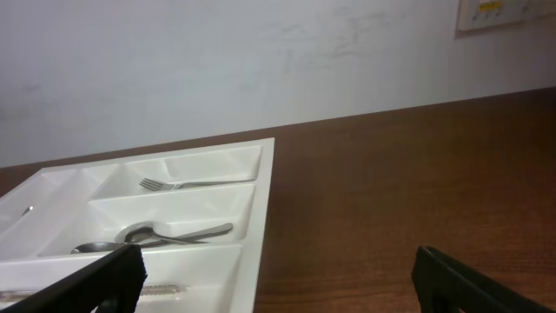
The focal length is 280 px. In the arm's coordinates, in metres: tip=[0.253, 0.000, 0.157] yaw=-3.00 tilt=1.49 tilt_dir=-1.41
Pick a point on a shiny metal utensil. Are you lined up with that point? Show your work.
Shiny metal utensil: pixel (149, 183)
Where the gripper would land if lowered straight down: below the picture
Offset right in the picture ≈ -0.249 m
Offset up in the picture ≈ 0.329 m
Picture right, in the arm's axes = (cos(yaw), sin(yaw)) = (cos(-3.00), sin(-3.00)) = (-0.990, -0.141)
Picture up, in the arm's axes = (-sin(yaw), cos(yaw)) = (0.141, -0.990)
Move = offset right × picture right + offset up × picture up = -0.249 × (-0.990, -0.141) + 0.329 × (0.141, -0.990) = (0.293, -0.291) m
New position = tip + move = (0.253, 0.000) + (0.293, -0.291) = (0.546, -0.291) m
Length of the move = √(0.293² + (-0.291)²) = 0.413 m
Lined up (within 0.02 m)? 0.413 ≥ 0.02, so no
